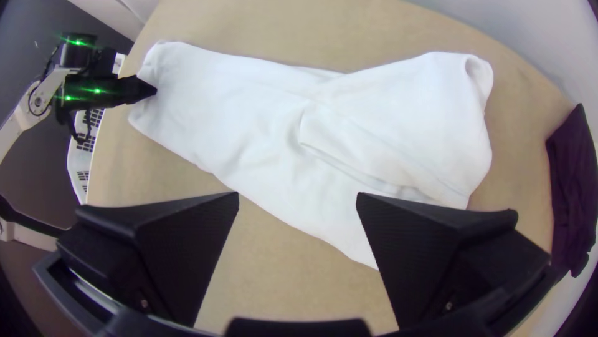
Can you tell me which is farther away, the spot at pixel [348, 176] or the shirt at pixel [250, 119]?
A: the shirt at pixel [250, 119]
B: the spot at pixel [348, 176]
A: the shirt at pixel [250, 119]

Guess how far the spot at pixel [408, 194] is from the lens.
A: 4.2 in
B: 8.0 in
B: 8.0 in

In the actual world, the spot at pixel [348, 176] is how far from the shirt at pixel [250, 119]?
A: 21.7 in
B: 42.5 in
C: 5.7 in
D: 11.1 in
C: 5.7 in

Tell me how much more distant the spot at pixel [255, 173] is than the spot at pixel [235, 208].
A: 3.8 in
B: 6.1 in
B: 6.1 in

